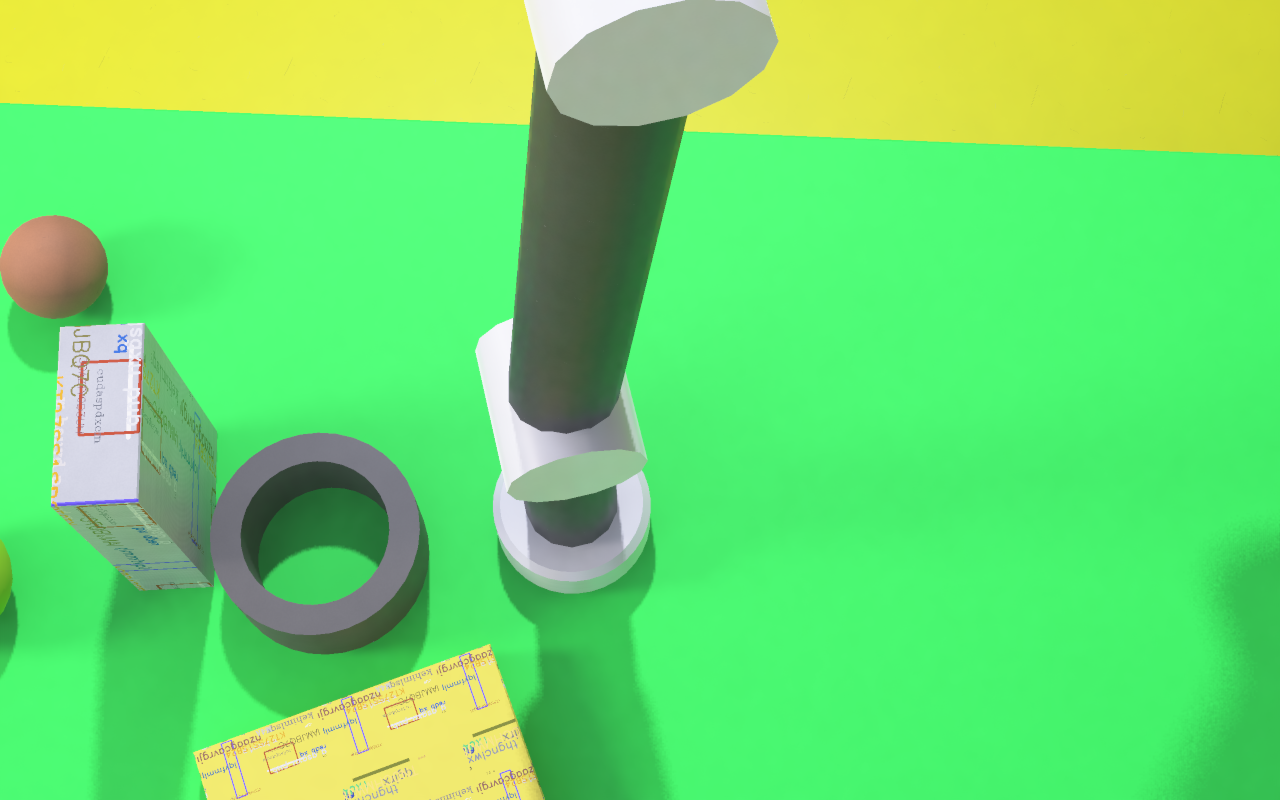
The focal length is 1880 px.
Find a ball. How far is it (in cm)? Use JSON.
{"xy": [53, 266], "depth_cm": 100.3}
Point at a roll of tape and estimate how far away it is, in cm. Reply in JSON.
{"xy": [294, 479], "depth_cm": 99.1}
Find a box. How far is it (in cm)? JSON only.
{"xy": [133, 457], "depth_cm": 85.3}
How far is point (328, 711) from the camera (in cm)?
95.3
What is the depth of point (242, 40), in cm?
179.4
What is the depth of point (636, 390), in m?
1.037
